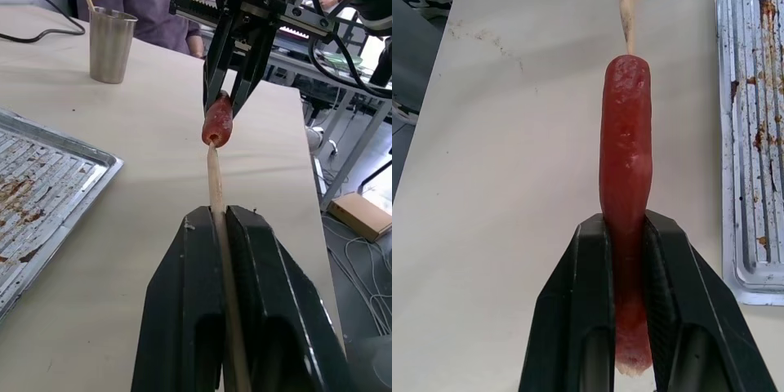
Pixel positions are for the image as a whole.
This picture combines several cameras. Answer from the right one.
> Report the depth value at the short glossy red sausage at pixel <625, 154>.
From the lens, the short glossy red sausage at pixel <625, 154> is about 0.083 m away.
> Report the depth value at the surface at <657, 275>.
From the lens, the surface at <657, 275> is about 0.067 m away.
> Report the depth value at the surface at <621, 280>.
From the lens, the surface at <621, 280> is about 0.084 m away.
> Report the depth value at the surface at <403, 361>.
From the lens, the surface at <403, 361> is about 0.168 m away.
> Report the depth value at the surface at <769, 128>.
From the lens, the surface at <769, 128> is about 0.192 m away.
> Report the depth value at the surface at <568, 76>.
From the lens, the surface at <568, 76> is about 0.202 m away.
